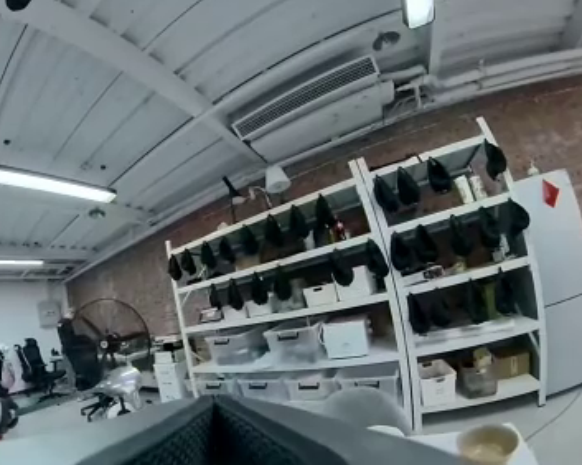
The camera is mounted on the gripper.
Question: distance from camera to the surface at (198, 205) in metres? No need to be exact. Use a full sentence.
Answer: In this image, the depth of the surface at (198, 205) is roughly 3.3 m.

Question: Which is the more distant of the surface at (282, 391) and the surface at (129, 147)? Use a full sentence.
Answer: For the surface at (282, 391) versus the surface at (129, 147), the deeper object is the surface at (129, 147).

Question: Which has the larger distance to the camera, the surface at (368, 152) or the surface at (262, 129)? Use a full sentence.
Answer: Ranking the surface at (368, 152) and the surface at (262, 129) by depth, the farther comes out as the surface at (368, 152).

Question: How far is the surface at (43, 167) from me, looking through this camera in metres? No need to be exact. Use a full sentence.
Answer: The z-distance from the camera to the surface at (43, 167) is 1.8 m.

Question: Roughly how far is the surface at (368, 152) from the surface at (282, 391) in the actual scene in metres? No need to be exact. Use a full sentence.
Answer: Between the surface at (368, 152) and the surface at (282, 391), the distance is 2.4 m.

